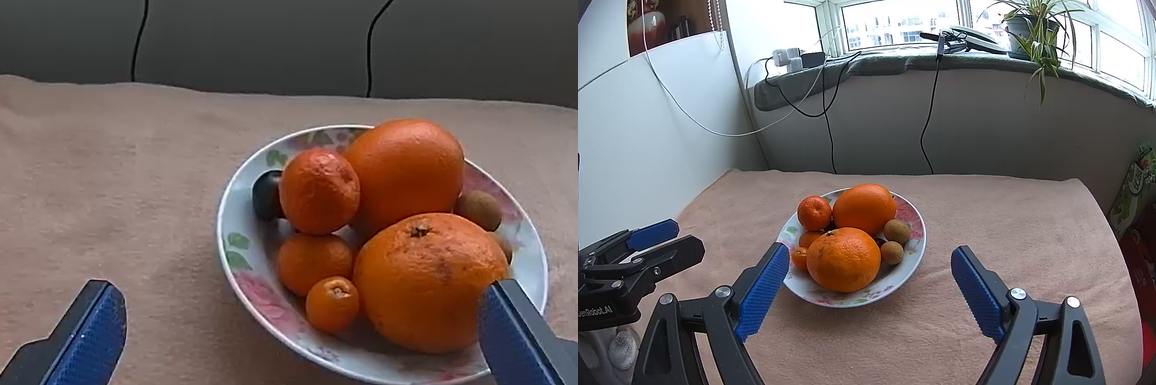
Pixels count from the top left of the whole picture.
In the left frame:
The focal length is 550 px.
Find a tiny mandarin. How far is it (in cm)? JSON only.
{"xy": [331, 304], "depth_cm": 23.3}
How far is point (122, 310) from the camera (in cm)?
11.4
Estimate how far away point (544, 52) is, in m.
0.607
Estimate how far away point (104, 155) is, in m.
0.334
